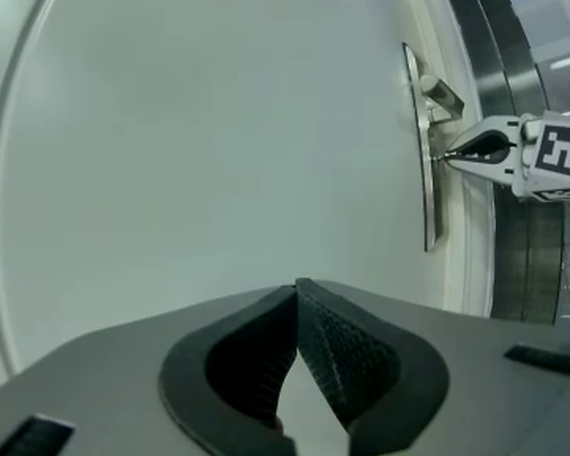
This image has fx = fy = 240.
- Would the surface at 474,18 be farther from the viewpoint than the surface at 247,48?
- Yes.
- Any idea how far the surface at 474,18 is from the surface at 247,48?
- 85.5 cm.
- Camera distance of the surface at 87,246?
- 11.2 cm.
- So how far away from us is the surface at 346,49 in this picture?
- 21.3 cm.
- Estimate how far from the lens the surface at 123,314 is.
- 12.5 cm.
- Who's closer to the camera, the surface at 180,215 or the surface at 351,191?
- The surface at 180,215.
- Any idea how far the surface at 346,49 is from the surface at 351,191?
- 16.4 cm.
